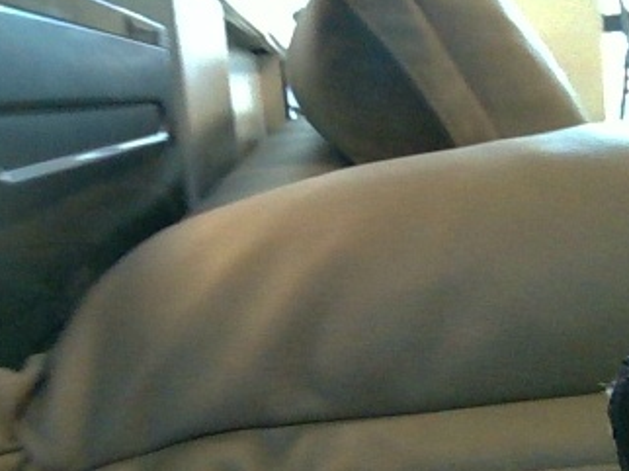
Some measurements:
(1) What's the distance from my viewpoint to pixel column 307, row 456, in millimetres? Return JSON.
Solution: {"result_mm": 270}
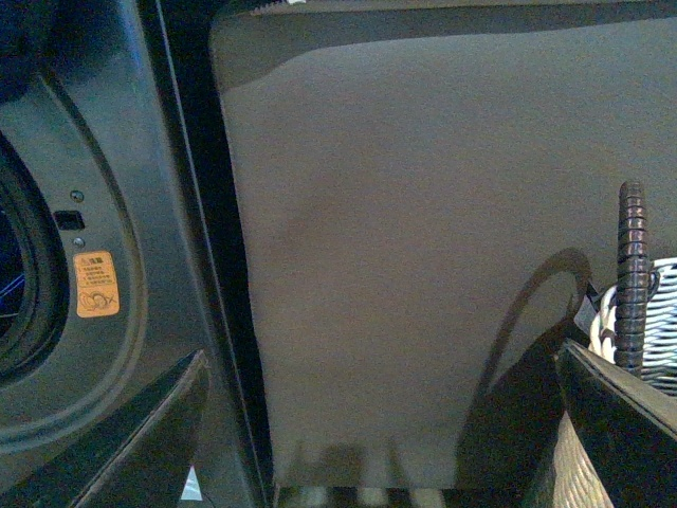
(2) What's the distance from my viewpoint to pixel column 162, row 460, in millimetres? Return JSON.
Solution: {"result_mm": 83}
